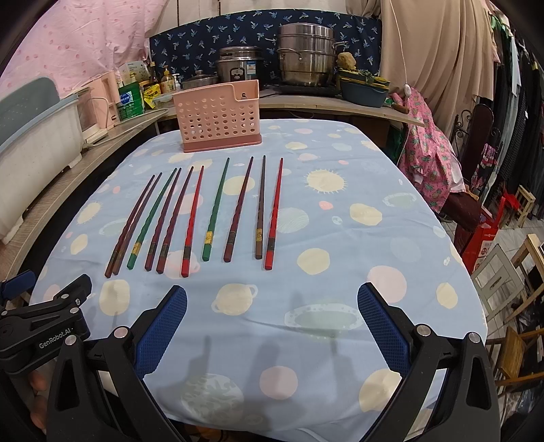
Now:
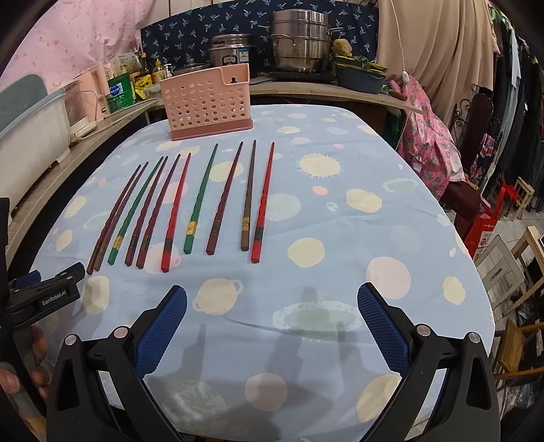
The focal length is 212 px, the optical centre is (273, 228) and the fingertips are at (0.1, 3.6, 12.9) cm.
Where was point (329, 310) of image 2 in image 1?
[334, 312]
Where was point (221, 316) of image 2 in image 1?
[238, 317]
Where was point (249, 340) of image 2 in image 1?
[264, 337]
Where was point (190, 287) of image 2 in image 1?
[209, 291]
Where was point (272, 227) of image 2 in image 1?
[282, 238]
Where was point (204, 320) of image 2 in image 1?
[222, 320]
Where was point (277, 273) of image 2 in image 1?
[287, 279]
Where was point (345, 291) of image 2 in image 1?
[348, 295]
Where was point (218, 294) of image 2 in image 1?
[235, 298]
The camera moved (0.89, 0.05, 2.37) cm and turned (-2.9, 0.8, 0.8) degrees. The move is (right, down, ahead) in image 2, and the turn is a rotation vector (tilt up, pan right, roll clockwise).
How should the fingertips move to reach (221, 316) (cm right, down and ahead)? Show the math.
In image 1: (238, 317)
Lens distortion: too large to triangulate
Depth by eye ≈ 15.4 cm
Right of the camera ≈ -4.2 cm
Down from the camera ≈ 7.0 cm
Offset = (right, down, depth) - fingertips = (-4.2, 7.0, 15.4) - (0.1, 3.6, 12.9) = (-4.3, 3.4, 2.5) cm
Between the fingers? no
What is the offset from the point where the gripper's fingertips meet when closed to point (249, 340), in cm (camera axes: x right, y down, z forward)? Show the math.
In image 1: (264, 337)
Lens distortion: large, but it mostly cancels out here
Corrected for the turn = (264, 337) rotated by (2.9, -0.8, -0.8) degrees = (263, 324)
Shift in y = 324 - 340 = -16 px
Pixels from centre = 324 - 228 = 96 px
Depth = (focal length · move down - pixels from centre · move ahead) / shift = (212 · 0.05 - 96 · 2.37) / (-16) = (10.6 - 227.52) / (-16) = -216.92 / (-16) = 13.6 cm
Right of the camera ≈ -1.7 cm
Down from the camera ≈ 8.0 cm
Offset = (right, down, depth) - fingertips = (-1.7, 8.0, 13.6) - (0.1, 3.6, 12.9) = (-1.8, 4.4, 0.7) cm
Between the fingers? no
